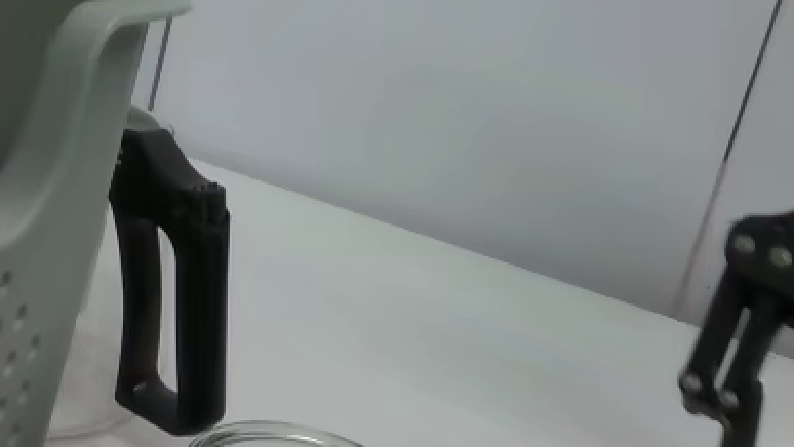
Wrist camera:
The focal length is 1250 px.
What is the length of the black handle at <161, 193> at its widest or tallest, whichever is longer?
10.7 centimetres
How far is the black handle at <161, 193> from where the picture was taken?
43.4 centimetres
